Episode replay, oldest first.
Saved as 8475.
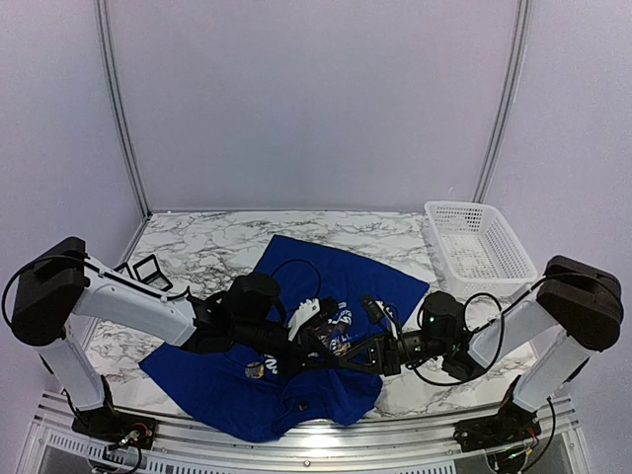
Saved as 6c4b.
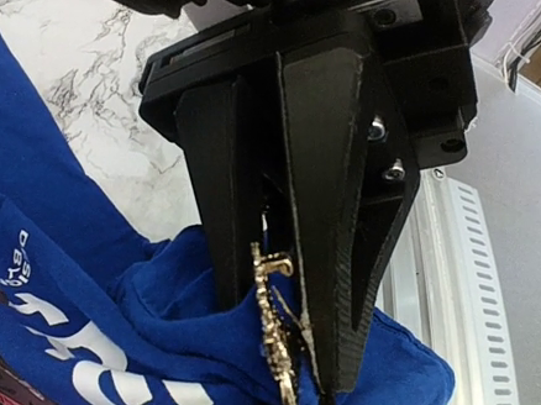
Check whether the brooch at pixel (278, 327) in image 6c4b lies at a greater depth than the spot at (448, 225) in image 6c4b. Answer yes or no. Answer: no
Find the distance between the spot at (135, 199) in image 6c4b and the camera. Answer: 23.1 cm
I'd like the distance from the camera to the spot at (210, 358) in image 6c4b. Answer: 9.2 cm
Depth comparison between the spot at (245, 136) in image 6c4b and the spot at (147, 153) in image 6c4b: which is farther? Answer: the spot at (147, 153) in image 6c4b
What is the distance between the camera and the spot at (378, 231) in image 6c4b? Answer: 11.9 cm
